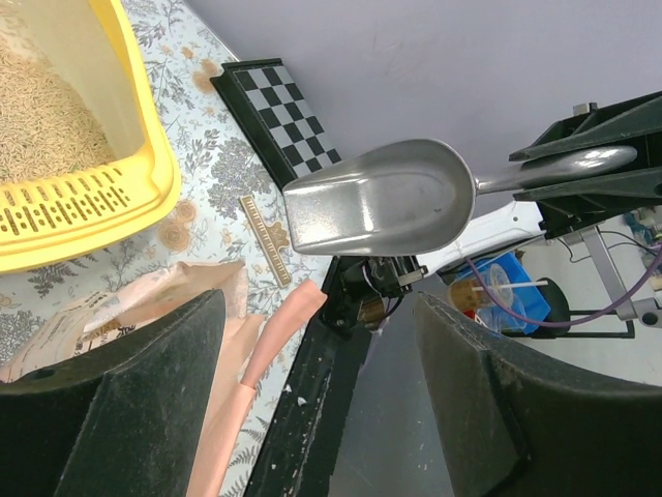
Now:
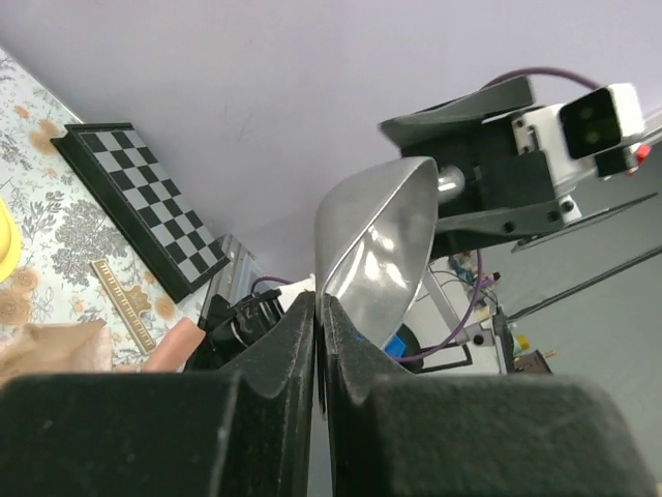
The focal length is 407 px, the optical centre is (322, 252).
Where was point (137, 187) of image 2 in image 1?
[282, 125]
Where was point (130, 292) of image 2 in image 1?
[272, 228]
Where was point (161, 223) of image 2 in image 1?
[303, 161]
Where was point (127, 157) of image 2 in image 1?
[275, 94]
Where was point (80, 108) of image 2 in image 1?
[236, 45]
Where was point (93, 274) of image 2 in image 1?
[241, 209]
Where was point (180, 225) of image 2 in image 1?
[321, 163]
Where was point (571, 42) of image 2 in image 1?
out of view
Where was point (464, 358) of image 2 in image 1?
[625, 331]
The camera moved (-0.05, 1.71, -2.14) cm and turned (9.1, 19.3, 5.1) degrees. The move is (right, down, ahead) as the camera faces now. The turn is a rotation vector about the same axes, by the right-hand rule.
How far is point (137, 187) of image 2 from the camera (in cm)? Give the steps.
Same point in image 1: (282, 125)
Lens distortion: small
With the camera's turn undone = (282, 125) rotated by (-9.1, -19.3, -5.1) degrees = (128, 195)
Disparity in x = 128 − 137 = -9 px, too small to triangulate
Depth by eye ≈ 66.9 cm
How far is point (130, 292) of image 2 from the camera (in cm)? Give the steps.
Same point in image 1: (272, 228)
Lens distortion: small
With the camera's turn undone = (272, 228) rotated by (-9.1, -19.3, -5.1) degrees = (121, 306)
Disparity in y = 306 − 292 = 14 px
Pixels from centre = 306 − 252 = 54 px
Depth = (focal length × move down − pixels from centre × move ahead) / disparity = (407 × 1.71 − 54 × (-2.14)) / 14 = (695.97 − (-115.56)) / 14 = 811.53 / 14 = 58.0 cm
